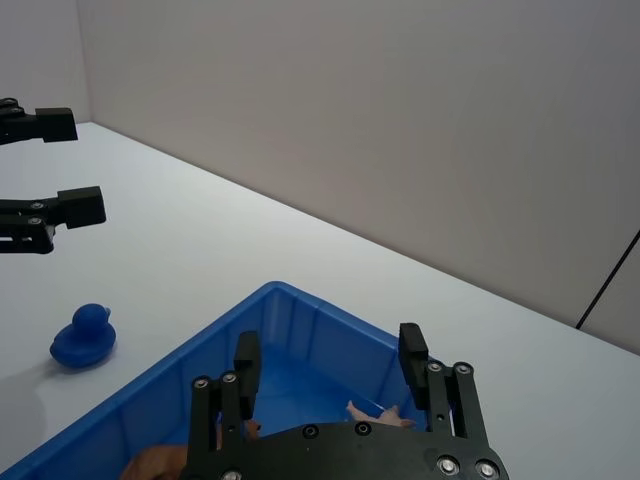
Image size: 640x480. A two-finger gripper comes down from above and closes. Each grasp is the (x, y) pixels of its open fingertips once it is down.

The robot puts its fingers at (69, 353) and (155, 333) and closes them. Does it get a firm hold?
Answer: No

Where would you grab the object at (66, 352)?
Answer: [[39, 346], [127, 331]]

